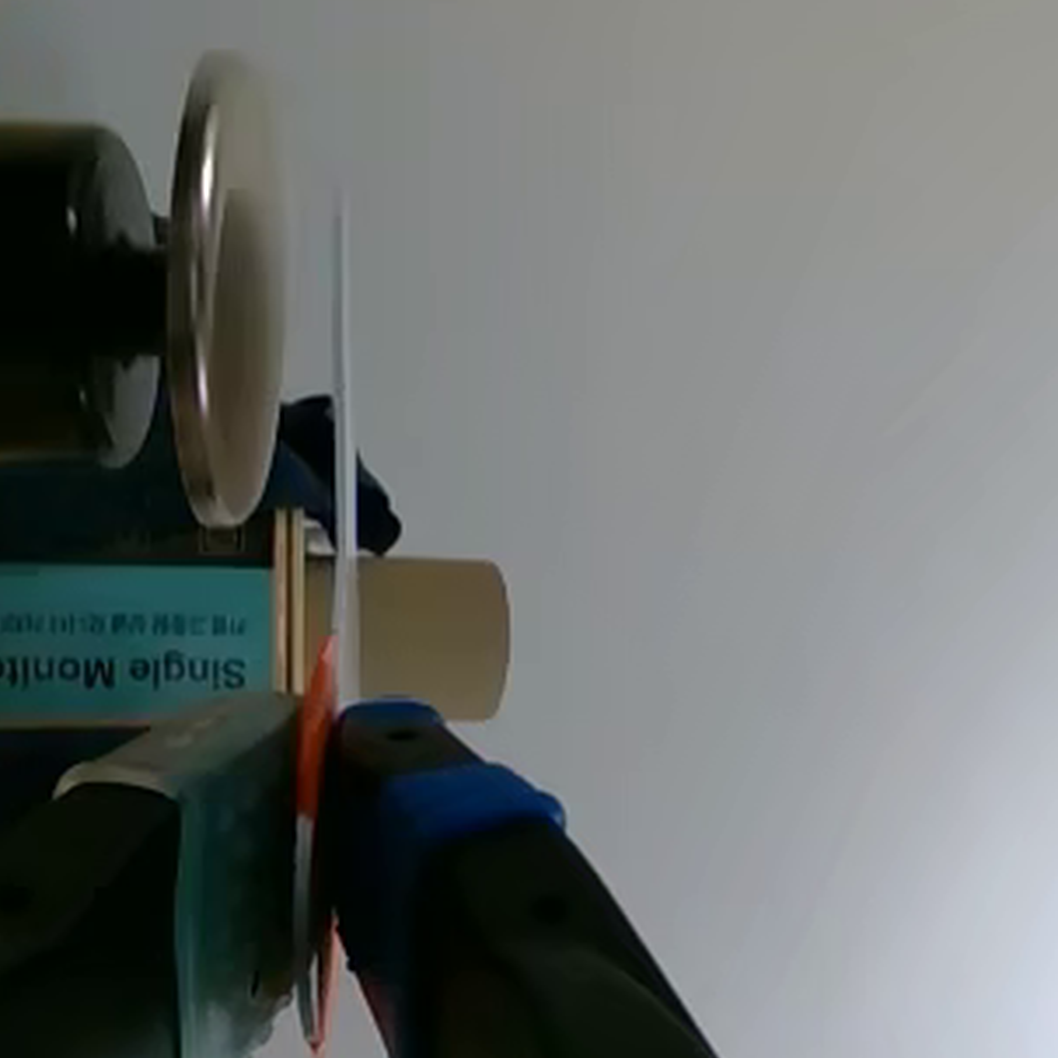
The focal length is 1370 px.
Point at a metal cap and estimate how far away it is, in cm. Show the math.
Position in the image: (228, 281)
Edge pixels: (225, 54), (225, 529)
Size in pixels = 529 - 54 = 475 px
Actual size ~ 4.7 cm
Distance from the camera = focal length * actual size / size in pixels = 1370 * 4.7 / 475 = 13.6 cm
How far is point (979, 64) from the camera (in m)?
0.85
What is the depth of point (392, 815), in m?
0.11
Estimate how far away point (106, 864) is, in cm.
9.2
